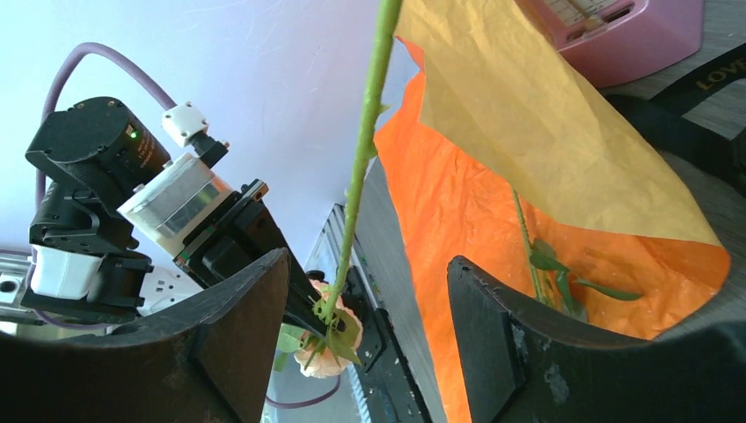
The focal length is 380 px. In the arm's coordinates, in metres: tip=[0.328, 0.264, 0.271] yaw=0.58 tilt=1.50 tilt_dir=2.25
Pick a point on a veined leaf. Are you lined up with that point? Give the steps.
Veined leaf: pixel (612, 293)
Where the gripper would land if lowered straight down: (679, 341)
Gap right in the image ≈ -0.030 m
Gap up in the image ≈ 0.044 m
Image right, in the arm's axes = (cos(yaw), sin(yaw)) = (cos(0.58), sin(0.58)) = (0.836, 0.548)
Image up, in the arm's axes = (-sin(yaw), cos(yaw)) = (-0.548, 0.836)
Move = gap right × image right + gap up × image up = -0.030 × (0.836, 0.548) + 0.044 × (-0.548, 0.836) = (-0.049, 0.020) m
Target = tip + move = (0.328, 0.264) + (-0.049, 0.020) = (0.279, 0.284) m
Length of the move = √((-0.049)² + 0.020²) = 0.053 m
Lined up (within 0.02 m)? 0.053 ≥ 0.02, so no
